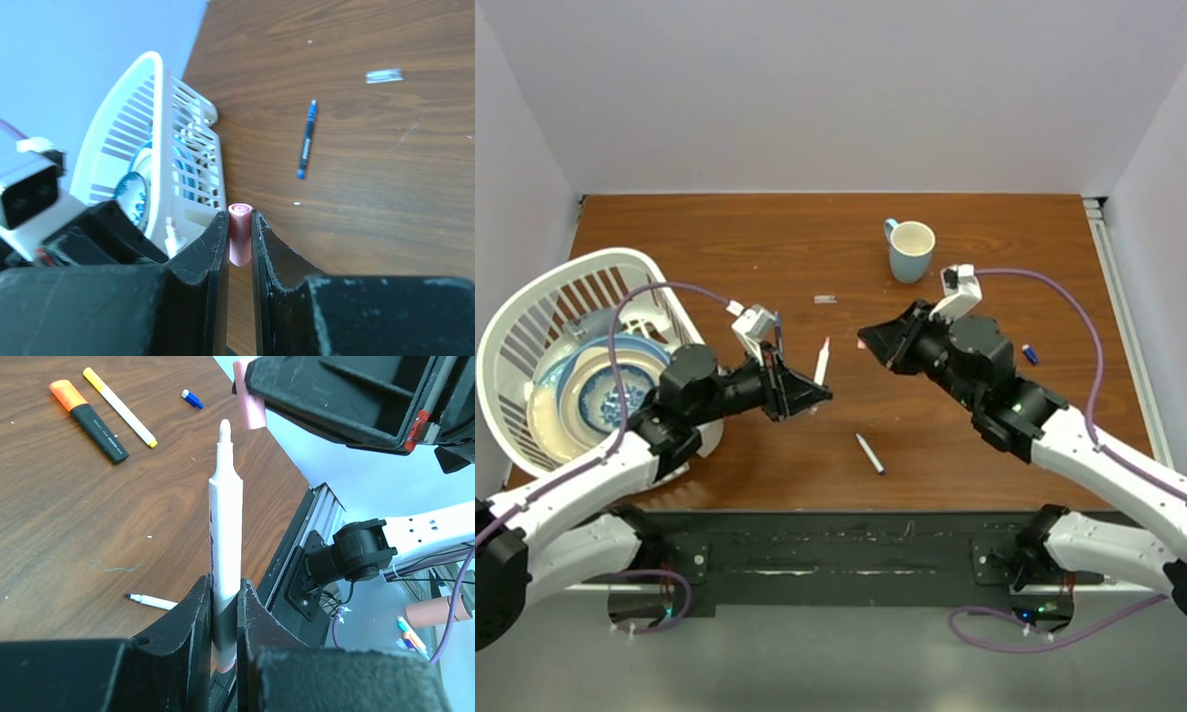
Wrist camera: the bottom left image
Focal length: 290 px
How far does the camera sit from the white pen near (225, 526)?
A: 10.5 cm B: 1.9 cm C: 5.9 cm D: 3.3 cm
A: 10.5 cm
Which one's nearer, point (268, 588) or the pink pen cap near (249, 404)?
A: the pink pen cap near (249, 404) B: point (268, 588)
A: the pink pen cap near (249, 404)
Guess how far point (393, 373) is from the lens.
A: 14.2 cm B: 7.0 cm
A: 14.2 cm
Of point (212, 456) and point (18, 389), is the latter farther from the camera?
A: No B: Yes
A: No
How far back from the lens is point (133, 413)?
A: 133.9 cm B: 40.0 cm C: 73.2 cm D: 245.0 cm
B: 40.0 cm
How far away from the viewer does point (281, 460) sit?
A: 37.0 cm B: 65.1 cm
B: 65.1 cm
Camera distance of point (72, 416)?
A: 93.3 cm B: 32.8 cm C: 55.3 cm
B: 32.8 cm
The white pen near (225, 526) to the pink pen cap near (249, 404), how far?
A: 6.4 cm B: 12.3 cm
A: 6.4 cm
